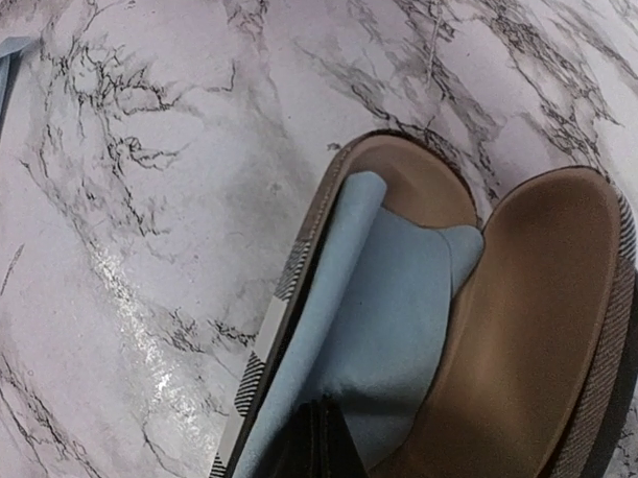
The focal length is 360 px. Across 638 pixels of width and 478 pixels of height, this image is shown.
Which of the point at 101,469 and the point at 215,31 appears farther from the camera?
the point at 215,31

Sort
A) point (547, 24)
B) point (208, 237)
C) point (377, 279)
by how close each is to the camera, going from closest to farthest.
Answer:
point (377, 279) → point (208, 237) → point (547, 24)

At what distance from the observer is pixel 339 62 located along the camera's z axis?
5.63 inches

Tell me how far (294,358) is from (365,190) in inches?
1.85

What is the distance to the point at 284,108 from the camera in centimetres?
13.9

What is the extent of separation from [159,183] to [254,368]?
0.09 meters

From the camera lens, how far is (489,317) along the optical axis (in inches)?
3.93

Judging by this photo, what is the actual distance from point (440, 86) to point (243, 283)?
4.56 inches

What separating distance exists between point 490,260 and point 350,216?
51 millimetres

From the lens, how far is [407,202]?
0.12 m

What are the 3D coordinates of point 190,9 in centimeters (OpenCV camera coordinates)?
(-6.5, -11.6, 14.9)

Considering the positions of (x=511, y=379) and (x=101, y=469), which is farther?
(x=101, y=469)

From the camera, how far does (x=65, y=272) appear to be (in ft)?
0.42

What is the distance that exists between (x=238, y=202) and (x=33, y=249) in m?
0.10

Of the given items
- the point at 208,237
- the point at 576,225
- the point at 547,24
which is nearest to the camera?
the point at 576,225

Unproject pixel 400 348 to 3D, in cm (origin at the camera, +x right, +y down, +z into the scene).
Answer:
(2.4, 3.2, 10.2)

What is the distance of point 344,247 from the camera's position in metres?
0.09

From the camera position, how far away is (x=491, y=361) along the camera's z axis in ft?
0.30

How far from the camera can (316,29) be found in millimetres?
146

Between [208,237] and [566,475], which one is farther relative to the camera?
[208,237]

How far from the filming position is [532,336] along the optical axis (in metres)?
0.08

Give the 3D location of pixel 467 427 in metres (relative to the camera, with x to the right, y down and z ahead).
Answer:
(0.042, 0.053, 0.086)

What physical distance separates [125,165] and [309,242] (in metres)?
0.10
